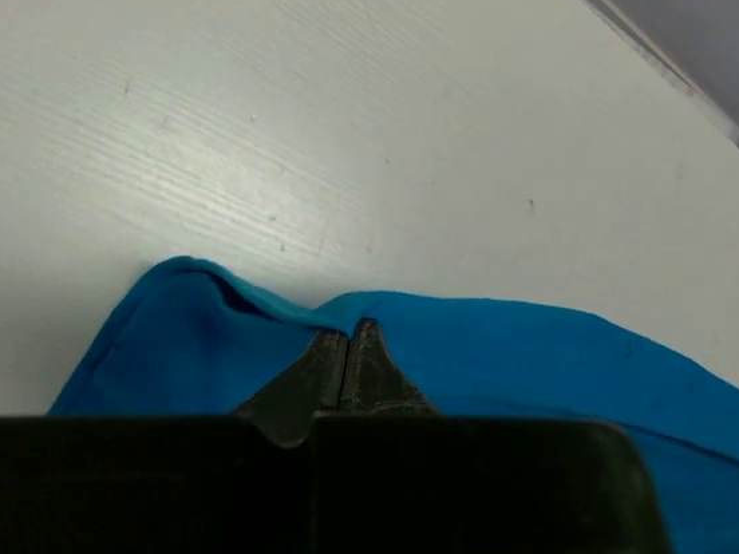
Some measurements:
camera-to-point [178, 270] distance (centimetres) ... 30
camera depth of point [151, 396] (centimetres) ... 29
closest to lens, point [656, 201] or point [384, 311] ... point [384, 311]
dist point [656, 201] to point [384, 311] (centimetres) ... 29
lens-to-point [95, 54] distance (centimetres) ... 28
point [66, 118] distance from viewpoint (centimetres) ... 28
depth reading for point [174, 118] (centimetres) ... 30
straight-line distance point [174, 118] to point [95, 54] (centimetres) ... 5
